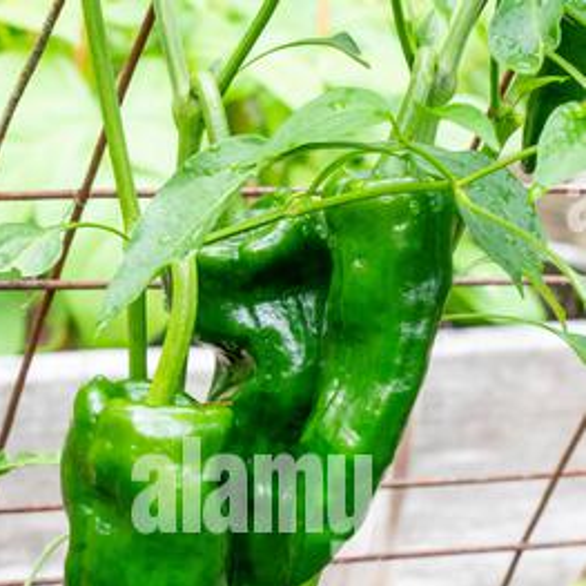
[INFO] longest side of the green leaf at (226, 181): 7.4 cm
[INFO] distance between the smaller green pepper at (264, 408) and the green leaf at (226, 181): 9.8 cm
[INFO] the green leaf at (226, 181) depth from viewpoint: 60.6 cm
